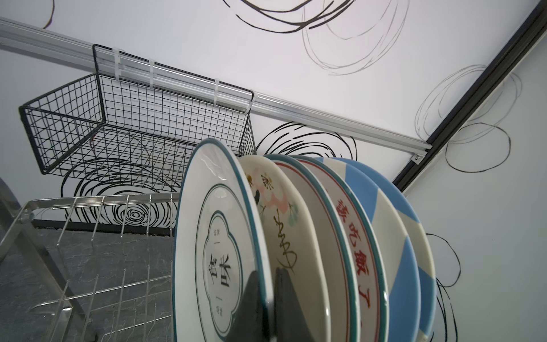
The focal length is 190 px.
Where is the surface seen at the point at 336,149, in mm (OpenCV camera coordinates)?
(191, -53, 526)

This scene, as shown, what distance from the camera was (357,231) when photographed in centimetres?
13.1

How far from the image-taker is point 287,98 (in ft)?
1.378

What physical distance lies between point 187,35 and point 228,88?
0.343 feet

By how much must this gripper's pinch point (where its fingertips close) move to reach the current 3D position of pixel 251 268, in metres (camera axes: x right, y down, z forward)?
(-0.009, 0.006, 0.022)

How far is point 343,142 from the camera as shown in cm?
51.5

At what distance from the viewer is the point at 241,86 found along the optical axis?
0.391m

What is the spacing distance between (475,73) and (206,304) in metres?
0.689

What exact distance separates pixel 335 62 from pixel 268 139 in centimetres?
21.2

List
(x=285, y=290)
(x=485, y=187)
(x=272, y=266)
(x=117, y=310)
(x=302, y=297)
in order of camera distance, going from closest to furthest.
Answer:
(x=285, y=290), (x=302, y=297), (x=272, y=266), (x=117, y=310), (x=485, y=187)

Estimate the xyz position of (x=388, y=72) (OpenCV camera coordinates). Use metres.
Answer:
(0.267, -0.200, 0.419)

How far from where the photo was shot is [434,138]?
0.528 metres

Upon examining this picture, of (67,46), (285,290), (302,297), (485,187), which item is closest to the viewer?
(285,290)

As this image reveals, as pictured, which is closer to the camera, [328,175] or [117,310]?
[328,175]

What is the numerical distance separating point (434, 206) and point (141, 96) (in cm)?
75.4

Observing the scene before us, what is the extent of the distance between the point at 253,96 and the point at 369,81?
0.262 metres

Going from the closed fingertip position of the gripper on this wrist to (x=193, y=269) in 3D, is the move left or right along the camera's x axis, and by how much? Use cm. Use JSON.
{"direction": "left", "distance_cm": 6.9}

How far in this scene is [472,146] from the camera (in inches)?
18.51

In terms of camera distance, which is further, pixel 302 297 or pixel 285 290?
pixel 302 297

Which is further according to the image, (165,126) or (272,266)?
(165,126)

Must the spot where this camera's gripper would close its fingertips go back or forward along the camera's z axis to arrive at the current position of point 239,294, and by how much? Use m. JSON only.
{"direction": "forward", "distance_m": 0.031}

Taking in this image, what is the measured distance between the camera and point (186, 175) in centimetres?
17.9

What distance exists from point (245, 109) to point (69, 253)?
51.9 centimetres

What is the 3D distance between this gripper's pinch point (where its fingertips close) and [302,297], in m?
0.029

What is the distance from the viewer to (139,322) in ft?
1.296

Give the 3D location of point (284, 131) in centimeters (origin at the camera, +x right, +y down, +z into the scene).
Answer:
(4.2, -8.9, 47.2)

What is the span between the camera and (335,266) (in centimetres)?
11.0
